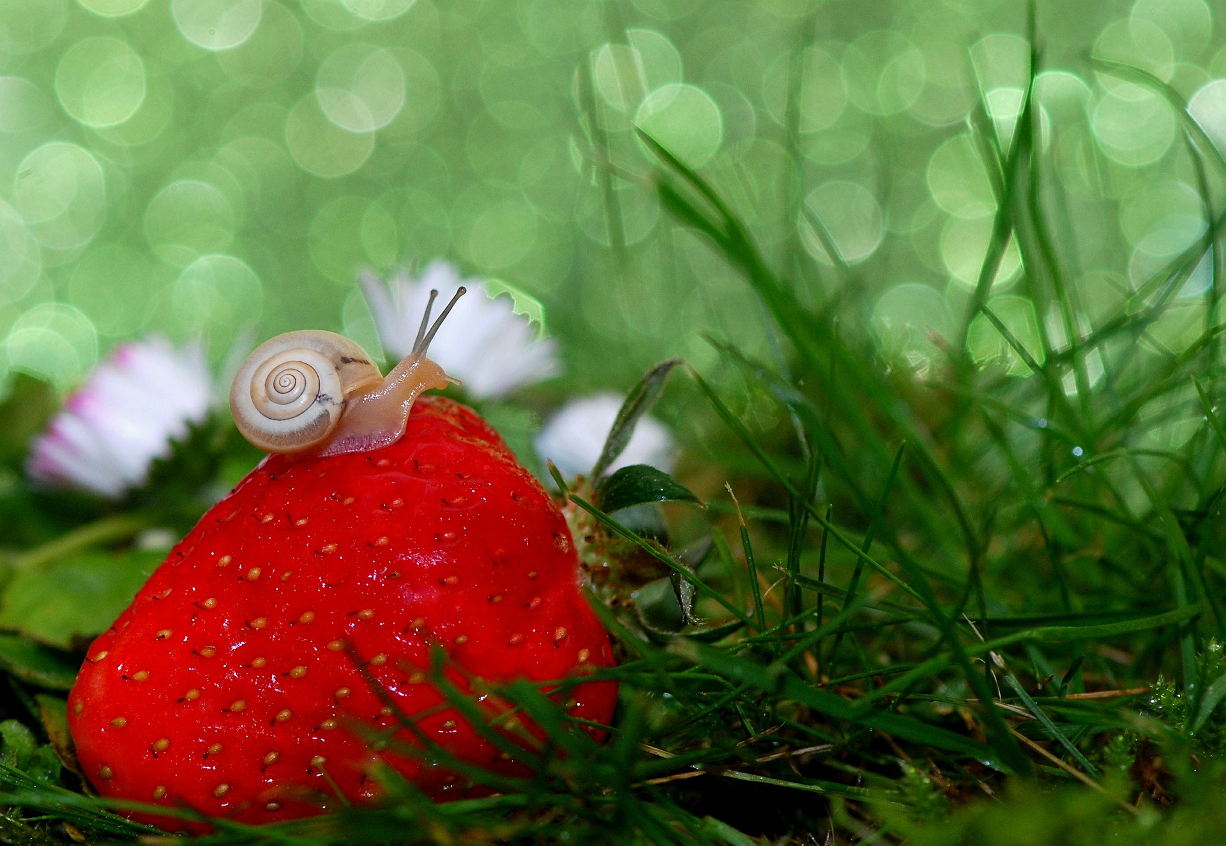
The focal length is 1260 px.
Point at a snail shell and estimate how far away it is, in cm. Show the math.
Pixel: (299, 389)
Edges: (237, 426), (364, 351)
Size in pixels = √((364 - 237)² + (426 - 351)²) = 147 px
Physical size ≈ 1.0 cm
Depth = focal length × physical size / size in pixels = 1260 × 1.0 / 147 = 8.6 cm
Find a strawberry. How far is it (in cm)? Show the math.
Pixel: (334, 624)
Edges: (80, 753), (562, 518)
Size in pixels = √((562 - 80)² + (753 - 518)²) = 536 px
Physical size ≈ 3.6 cm
Depth = focal length × physical size / size in pixels = 1260 × 3.6 / 536 = 8.5 cm
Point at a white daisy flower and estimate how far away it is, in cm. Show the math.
Pixel: (466, 335)
Edges: (358, 281), (554, 374)
Size in pixels = √((554 - 358)² + (374 - 281)²) = 217 px
Physical size ≈ 2.1 cm
Depth = focal length × physical size / size in pixels = 1260 × 2.1 / 217 = 12.2 cm
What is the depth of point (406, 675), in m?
0.082
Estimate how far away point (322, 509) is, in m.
0.087
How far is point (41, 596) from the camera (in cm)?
10.9
